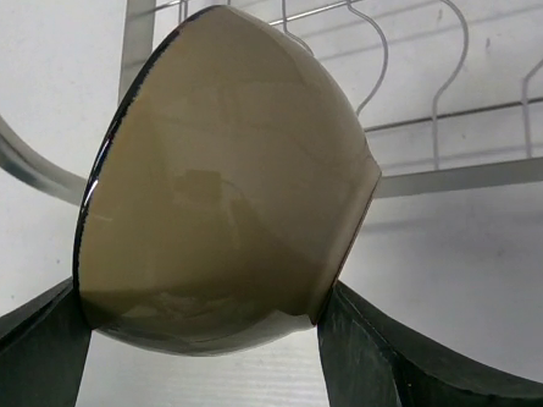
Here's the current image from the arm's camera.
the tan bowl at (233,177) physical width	66 mm
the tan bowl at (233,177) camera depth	108 mm
